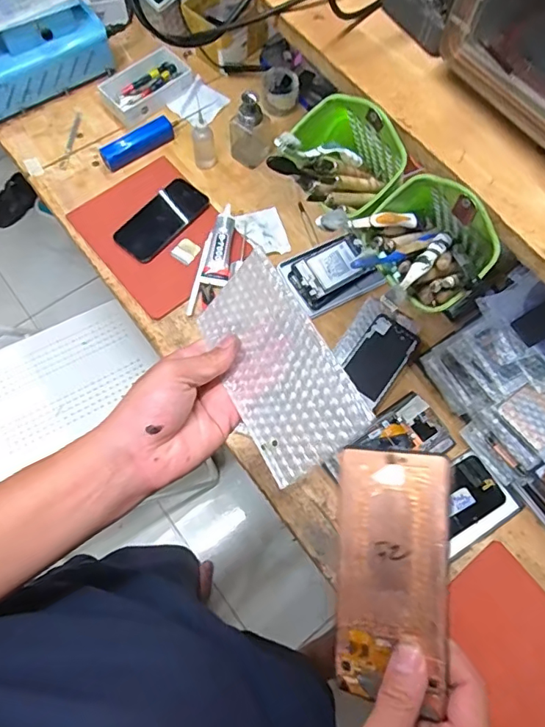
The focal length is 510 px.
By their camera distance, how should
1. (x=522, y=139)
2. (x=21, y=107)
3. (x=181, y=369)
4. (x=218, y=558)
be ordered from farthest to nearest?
(x=218, y=558)
(x=21, y=107)
(x=522, y=139)
(x=181, y=369)

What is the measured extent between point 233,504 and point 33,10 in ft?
3.707

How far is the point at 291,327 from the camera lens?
0.378 meters

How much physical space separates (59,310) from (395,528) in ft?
4.670

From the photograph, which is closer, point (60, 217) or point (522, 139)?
point (522, 139)

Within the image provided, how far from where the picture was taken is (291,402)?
37.0 cm

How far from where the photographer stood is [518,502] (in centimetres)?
69.0

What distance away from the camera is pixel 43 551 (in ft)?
1.116

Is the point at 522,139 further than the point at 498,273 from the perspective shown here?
No

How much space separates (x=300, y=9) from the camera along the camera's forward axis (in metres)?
0.447

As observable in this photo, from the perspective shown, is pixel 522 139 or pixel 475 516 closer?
pixel 522 139

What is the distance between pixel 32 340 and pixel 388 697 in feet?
3.194

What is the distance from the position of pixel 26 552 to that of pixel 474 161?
0.438m

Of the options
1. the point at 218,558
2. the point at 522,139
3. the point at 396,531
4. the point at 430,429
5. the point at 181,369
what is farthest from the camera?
the point at 218,558

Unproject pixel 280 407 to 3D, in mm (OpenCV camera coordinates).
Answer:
(6, 33, 374)

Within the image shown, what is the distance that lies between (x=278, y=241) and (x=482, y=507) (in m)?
0.496

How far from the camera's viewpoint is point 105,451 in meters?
0.344

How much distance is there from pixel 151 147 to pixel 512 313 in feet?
2.097

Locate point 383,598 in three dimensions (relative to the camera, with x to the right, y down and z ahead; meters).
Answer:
(0.070, 0.147, 0.318)

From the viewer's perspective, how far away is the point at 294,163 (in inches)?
17.14

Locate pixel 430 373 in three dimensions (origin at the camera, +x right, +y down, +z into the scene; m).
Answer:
(0.221, 0.014, 0.709)

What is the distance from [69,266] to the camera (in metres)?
1.553

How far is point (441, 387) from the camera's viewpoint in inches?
27.79
